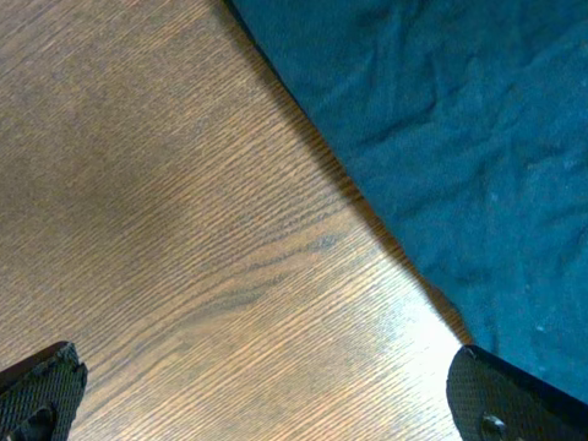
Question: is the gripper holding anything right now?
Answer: No, it looks empty.

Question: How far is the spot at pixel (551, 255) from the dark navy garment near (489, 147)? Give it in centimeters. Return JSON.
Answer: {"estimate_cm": 6.2}

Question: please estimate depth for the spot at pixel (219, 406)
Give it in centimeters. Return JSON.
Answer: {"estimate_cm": 21.3}

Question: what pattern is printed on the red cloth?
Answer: The cloth is dark blue-teal and looks plain.

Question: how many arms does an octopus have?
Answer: Eight

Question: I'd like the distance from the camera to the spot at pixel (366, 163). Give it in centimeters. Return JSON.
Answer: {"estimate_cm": 19.1}

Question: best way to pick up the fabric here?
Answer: Pinch a raised fold or the edge of the cloth and lift slowly.

